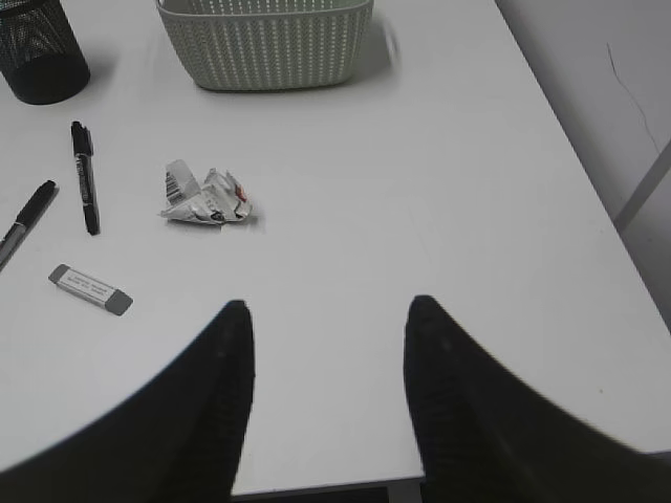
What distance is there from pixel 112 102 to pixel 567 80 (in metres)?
0.446

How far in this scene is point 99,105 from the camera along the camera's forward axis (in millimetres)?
500

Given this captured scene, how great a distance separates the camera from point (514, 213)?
418 millimetres

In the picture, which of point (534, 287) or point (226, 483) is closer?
point (226, 483)

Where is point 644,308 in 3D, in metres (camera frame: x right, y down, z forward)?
(0.216, 0.054, 0.366)

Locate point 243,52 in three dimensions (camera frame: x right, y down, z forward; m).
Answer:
(-0.085, -0.162, 0.468)

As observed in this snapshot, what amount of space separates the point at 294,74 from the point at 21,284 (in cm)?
29.1

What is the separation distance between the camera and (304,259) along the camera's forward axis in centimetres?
39.1

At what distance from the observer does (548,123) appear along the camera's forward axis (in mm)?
484

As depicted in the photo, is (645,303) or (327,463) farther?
(645,303)

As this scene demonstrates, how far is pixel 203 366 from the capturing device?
0.087 metres

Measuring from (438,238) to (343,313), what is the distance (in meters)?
0.100

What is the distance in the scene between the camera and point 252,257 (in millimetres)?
392

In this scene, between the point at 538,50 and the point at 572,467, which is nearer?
the point at 572,467

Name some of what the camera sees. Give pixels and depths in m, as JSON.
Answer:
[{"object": "eraser", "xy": [90, 289], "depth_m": 0.363}, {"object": "paper", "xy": [207, 197], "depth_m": 0.411}, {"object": "basket", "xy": [267, 42], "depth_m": 0.461}, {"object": "pen", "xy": [84, 175], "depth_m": 0.434}]

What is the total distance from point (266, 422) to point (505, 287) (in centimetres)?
19.2

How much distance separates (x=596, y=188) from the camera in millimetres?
467

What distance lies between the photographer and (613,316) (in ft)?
1.187
